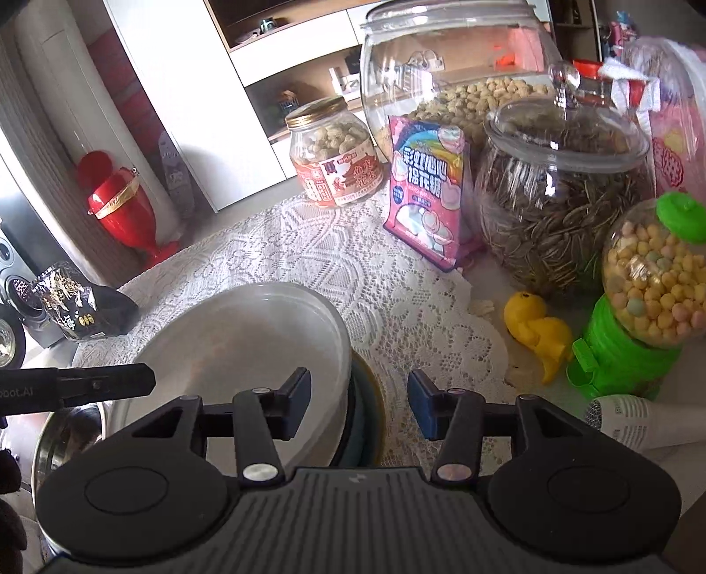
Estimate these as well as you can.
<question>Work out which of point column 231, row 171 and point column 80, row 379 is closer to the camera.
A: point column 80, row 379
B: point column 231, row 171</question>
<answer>A</answer>
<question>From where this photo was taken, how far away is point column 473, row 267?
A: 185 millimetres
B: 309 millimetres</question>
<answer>B</answer>
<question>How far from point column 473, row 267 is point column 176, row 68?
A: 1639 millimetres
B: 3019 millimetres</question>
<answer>A</answer>
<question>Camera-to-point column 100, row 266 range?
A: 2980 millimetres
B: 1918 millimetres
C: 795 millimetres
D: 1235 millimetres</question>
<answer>D</answer>
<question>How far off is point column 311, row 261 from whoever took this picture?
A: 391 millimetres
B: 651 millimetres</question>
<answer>A</answer>
